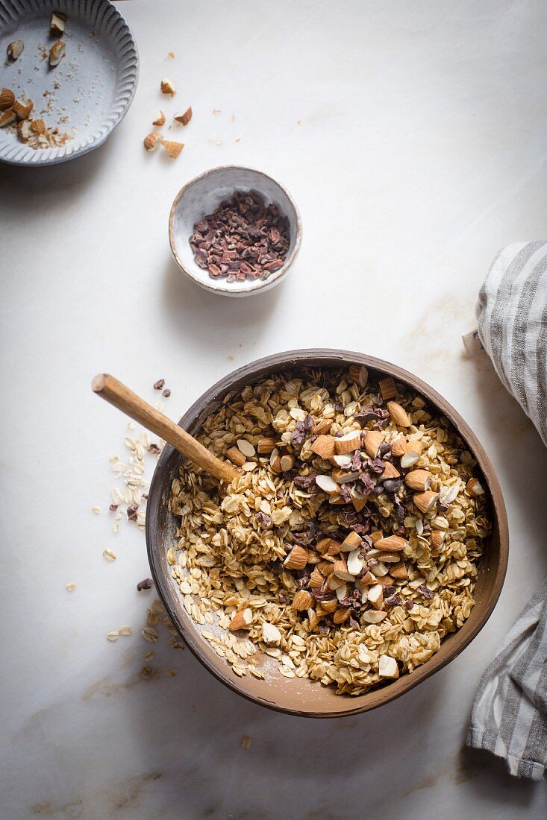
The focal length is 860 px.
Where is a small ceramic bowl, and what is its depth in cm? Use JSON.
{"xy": [207, 203], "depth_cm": 68.9}
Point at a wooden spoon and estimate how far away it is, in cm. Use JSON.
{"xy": [162, 426], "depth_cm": 54.8}
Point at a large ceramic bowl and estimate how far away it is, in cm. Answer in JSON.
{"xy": [304, 687], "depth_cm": 60.8}
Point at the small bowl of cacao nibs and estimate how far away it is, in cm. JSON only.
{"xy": [235, 231], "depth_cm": 68.4}
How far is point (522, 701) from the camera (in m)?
0.64
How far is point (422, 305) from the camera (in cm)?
68.9
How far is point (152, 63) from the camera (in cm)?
71.1
